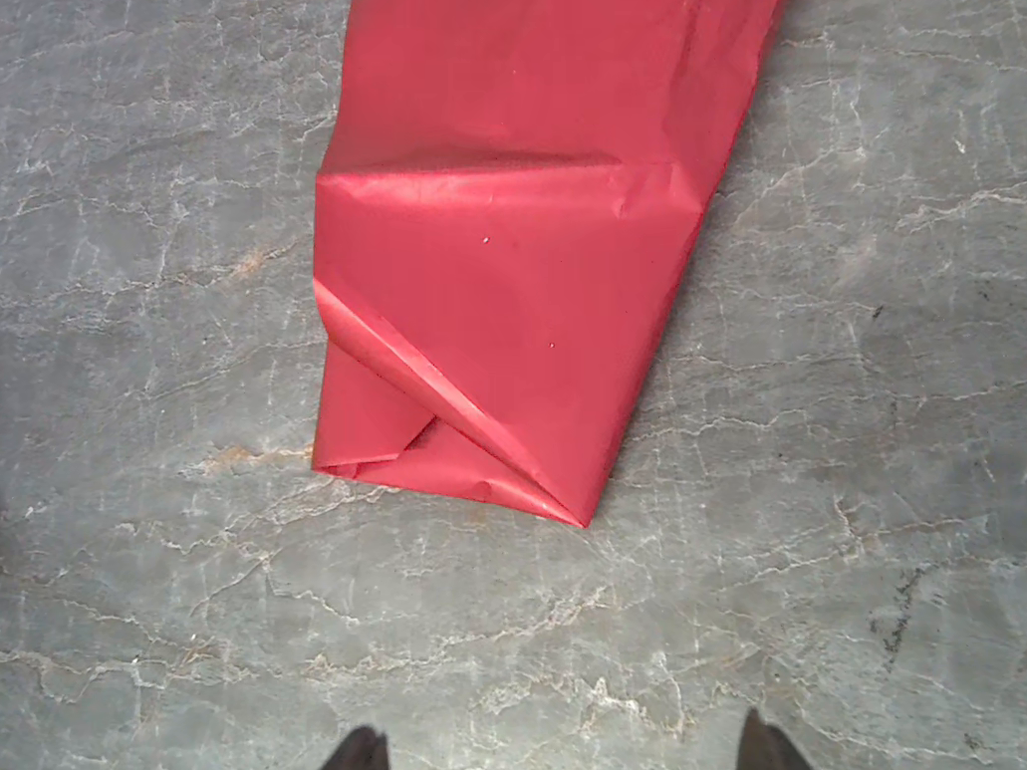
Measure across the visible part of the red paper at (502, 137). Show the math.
Physical size ≈ 16.7 cm
Opposite edges: (338, 115), (724, 167)
Size in pixels = √((724 − 338)² + (167 − 115)²) = 389 px
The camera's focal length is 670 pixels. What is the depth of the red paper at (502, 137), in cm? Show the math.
Distance from the camera = focal length × physical size ÷ size in pixels = 670 × 16.7 ÷ 389 = 28.8 cm
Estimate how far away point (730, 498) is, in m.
0.26
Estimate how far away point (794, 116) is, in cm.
30.0
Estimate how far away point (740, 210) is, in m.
0.29
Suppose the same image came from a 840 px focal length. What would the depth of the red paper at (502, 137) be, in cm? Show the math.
Distance from the camera = focal length × physical size ÷ size in pixels = 840 × 16.7 ÷ 389 = 36.1 cm
